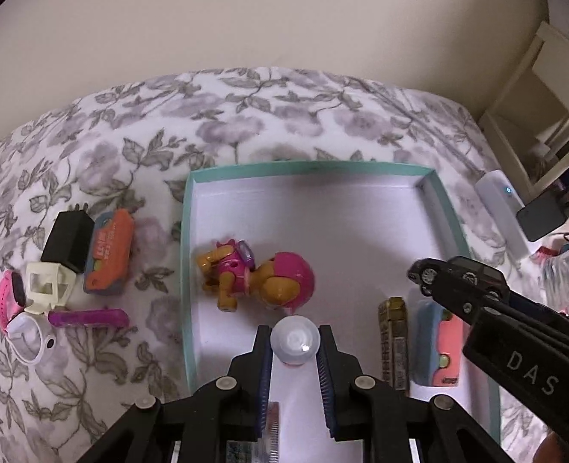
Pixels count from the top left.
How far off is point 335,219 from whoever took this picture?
0.223m

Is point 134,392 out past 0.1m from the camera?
Yes

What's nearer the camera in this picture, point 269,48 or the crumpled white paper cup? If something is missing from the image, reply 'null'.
null

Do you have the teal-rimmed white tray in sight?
Yes

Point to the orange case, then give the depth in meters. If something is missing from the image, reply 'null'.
108,250, 0.175m

